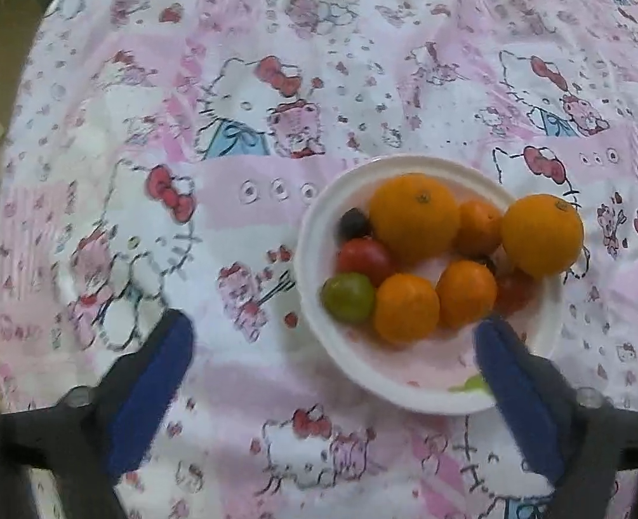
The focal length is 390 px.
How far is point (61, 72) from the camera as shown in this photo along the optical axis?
291 mm

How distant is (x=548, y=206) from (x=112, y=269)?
0.291 meters

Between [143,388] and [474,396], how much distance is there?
0.641ft

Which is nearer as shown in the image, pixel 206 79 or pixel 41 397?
pixel 41 397

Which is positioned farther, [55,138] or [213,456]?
[55,138]

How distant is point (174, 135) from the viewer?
0.935 ft

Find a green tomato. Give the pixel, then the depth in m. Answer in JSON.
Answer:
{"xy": [347, 297], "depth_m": 0.234}

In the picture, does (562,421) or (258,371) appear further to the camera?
(258,371)

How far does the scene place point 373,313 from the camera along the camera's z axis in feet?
0.775

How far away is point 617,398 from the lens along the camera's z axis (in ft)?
0.740

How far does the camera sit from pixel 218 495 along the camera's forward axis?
19.0 centimetres

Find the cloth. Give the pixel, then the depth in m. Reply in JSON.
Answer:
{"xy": [268, 70], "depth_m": 0.333}

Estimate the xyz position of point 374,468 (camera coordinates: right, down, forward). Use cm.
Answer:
(3.3, 13.0, 21.5)

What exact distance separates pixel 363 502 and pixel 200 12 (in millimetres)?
470

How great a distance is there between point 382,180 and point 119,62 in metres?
0.274

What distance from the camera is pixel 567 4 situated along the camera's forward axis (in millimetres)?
444

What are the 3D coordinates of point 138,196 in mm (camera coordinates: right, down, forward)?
(-126, -41, 249)

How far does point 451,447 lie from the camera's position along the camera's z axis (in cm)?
21.9

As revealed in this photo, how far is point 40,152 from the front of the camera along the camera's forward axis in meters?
0.284
